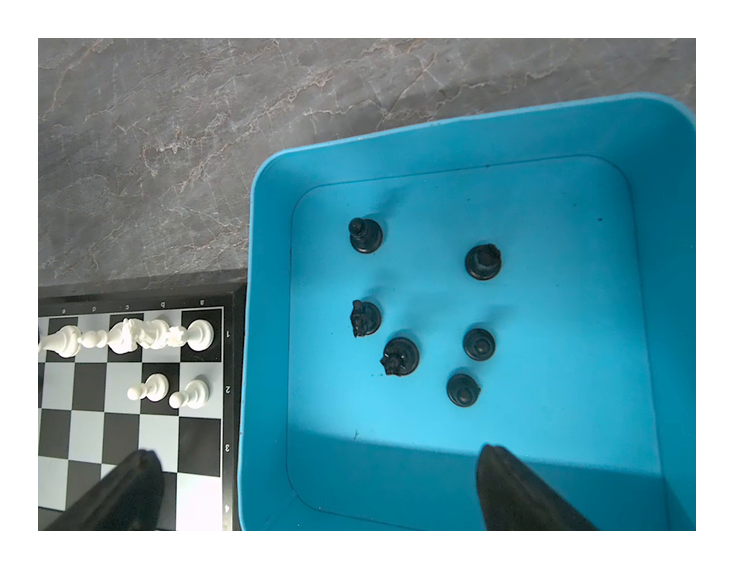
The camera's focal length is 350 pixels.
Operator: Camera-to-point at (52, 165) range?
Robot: 28.0 centimetres
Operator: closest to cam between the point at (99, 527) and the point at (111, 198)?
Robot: The point at (99, 527)
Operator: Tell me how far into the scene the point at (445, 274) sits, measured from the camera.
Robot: 20.6 centimetres
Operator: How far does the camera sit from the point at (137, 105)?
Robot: 26.5 centimetres
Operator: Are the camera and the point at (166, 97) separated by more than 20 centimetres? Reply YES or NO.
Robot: YES
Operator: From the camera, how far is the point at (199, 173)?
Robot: 24.7 centimetres
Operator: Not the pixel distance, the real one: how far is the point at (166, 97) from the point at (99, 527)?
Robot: 29.1 centimetres
